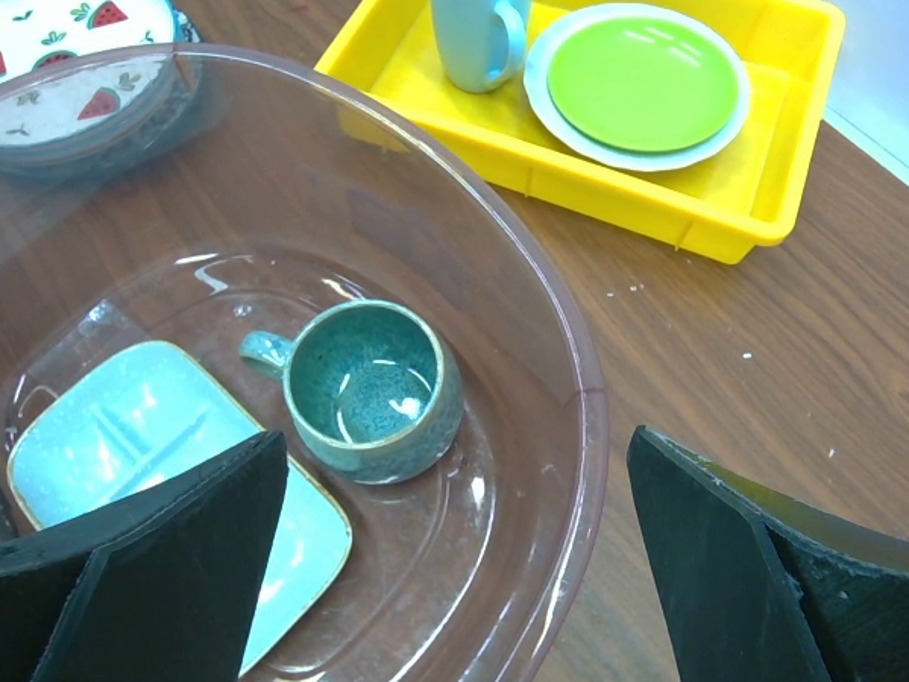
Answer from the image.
Q: If a plan requires the mug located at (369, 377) to be left of the gripper in the camera view, is that requirement met?
A: Yes
Q: A stop to keep the mug from being dragged toward the gripper should go on which side of the mug, left or right, in the camera's view?
A: Right
